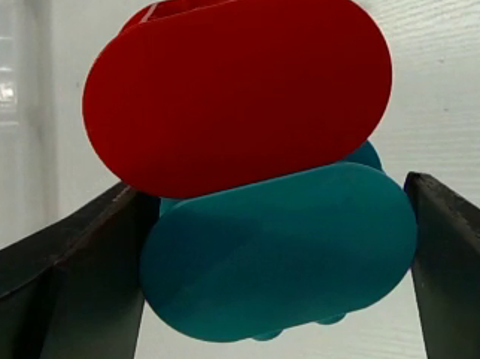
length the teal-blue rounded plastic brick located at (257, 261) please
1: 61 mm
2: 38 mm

1

